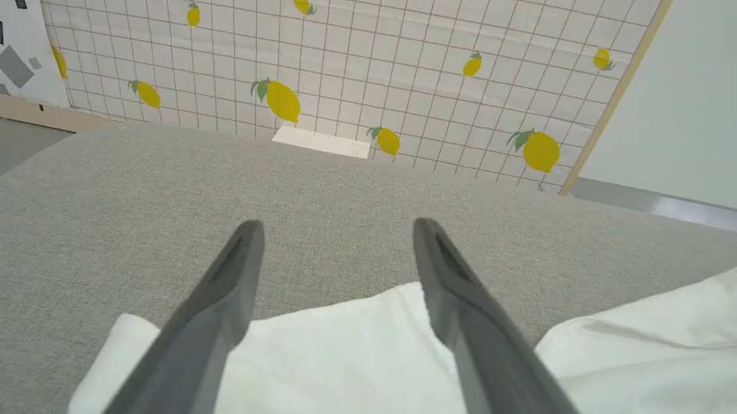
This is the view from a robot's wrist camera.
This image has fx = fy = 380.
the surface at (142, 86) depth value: 89 centimeters
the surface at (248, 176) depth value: 33 centimeters
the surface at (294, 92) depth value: 87 centimeters
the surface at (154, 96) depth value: 90 centimeters
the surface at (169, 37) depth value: 82 centimeters
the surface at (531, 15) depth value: 76 centimeters
